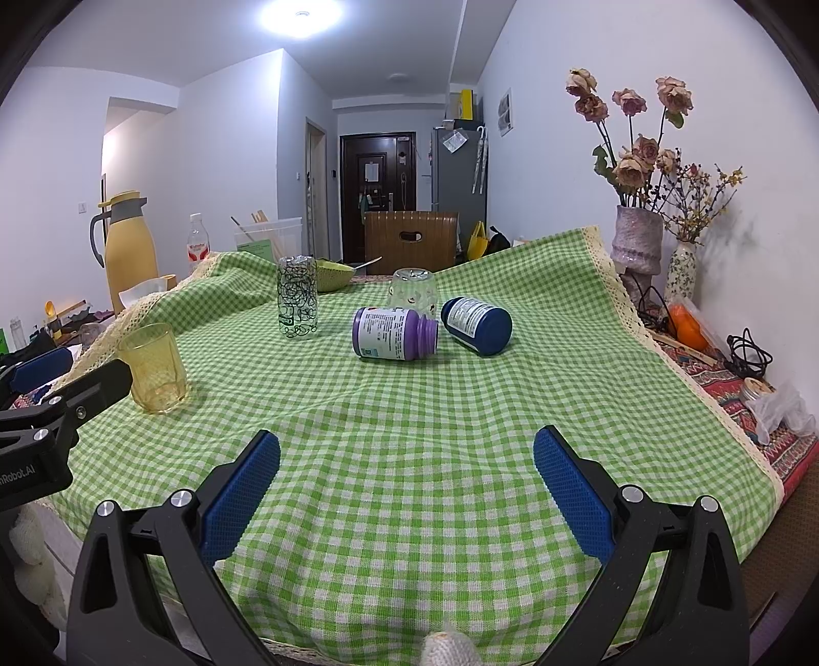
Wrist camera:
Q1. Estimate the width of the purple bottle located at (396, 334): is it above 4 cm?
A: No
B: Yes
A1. B

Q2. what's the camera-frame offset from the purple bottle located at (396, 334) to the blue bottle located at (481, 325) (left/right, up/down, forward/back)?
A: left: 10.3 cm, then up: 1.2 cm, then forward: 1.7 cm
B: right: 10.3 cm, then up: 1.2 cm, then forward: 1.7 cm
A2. B

